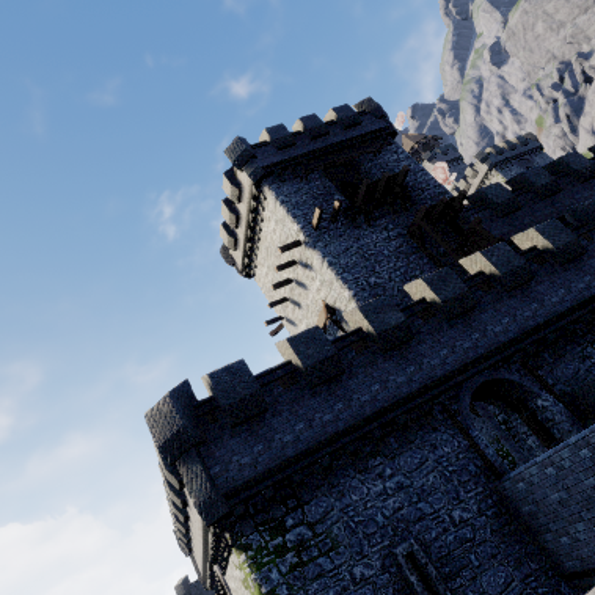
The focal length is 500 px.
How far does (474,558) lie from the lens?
52.5 ft

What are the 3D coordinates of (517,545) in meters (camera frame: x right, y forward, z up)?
(6.13, 16.40, -7.03)

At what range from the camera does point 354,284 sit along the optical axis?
26428 millimetres

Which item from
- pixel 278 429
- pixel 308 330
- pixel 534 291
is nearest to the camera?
pixel 278 429

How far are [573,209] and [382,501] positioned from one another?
16.1 meters

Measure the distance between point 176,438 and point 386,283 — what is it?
14.8 m

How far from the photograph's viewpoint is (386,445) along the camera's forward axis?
17188 millimetres

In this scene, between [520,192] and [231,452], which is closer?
[231,452]

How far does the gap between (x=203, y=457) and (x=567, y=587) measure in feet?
35.0

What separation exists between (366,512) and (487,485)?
3.97 meters

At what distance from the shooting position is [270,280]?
114ft

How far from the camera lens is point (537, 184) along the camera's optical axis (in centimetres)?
2840

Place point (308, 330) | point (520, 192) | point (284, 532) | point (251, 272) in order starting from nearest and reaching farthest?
point (284, 532)
point (308, 330)
point (520, 192)
point (251, 272)

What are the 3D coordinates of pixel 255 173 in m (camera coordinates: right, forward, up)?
(-2.65, 29.55, 7.51)

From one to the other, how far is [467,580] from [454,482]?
8.38 ft

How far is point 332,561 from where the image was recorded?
1522 cm

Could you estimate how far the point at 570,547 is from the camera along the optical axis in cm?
1521

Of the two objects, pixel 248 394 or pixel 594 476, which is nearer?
pixel 594 476

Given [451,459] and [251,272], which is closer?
[451,459]

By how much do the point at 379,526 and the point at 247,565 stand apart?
4004 mm

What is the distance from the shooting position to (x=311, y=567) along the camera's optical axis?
15.0 meters

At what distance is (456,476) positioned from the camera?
17184mm

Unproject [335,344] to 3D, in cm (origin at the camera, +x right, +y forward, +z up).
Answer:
(121, 1853, -159)
